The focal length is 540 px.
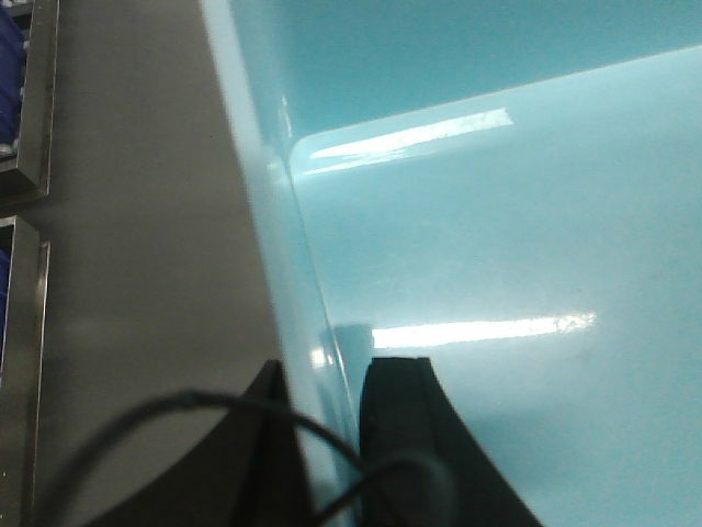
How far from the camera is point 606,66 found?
0.642ft

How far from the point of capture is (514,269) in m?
0.186

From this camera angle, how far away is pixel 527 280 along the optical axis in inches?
7.27

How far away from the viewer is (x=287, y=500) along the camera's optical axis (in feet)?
0.240

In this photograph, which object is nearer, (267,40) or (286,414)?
(286,414)

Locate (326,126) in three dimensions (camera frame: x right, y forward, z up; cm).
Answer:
(-0.4, 20.1, 4.2)

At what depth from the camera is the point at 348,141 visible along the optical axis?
0.203 m

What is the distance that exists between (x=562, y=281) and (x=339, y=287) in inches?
2.98

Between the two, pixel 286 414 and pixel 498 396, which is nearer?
pixel 286 414

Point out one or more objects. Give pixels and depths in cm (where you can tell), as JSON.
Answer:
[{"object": "thin black cable", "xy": [188, 396]}, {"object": "pale-blue bin", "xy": [494, 219], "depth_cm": 19.0}]

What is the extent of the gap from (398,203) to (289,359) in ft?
0.362

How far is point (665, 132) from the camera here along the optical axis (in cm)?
19.1

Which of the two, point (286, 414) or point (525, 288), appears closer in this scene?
point (286, 414)

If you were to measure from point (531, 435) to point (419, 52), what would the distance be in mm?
129

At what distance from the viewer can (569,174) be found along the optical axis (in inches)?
7.51

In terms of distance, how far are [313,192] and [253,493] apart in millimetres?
141

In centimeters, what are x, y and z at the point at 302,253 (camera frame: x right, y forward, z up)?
(-1.3, 19.4, -0.5)

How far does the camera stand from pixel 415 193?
0.649 feet
